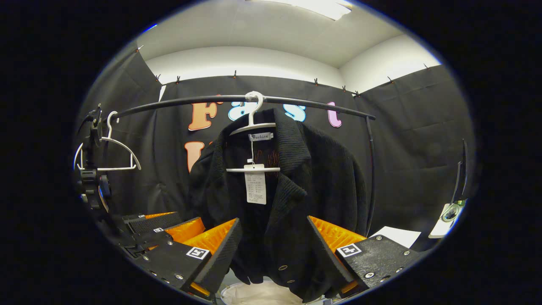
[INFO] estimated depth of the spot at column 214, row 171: 27.3cm
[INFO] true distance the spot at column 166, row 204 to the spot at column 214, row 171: 84.3cm
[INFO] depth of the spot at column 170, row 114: 84.3cm
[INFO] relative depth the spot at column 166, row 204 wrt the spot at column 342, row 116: -58.1cm
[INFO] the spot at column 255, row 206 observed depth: 28.9cm
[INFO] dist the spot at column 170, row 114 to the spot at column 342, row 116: 168.1cm
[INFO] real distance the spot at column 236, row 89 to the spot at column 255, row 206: 121.9cm
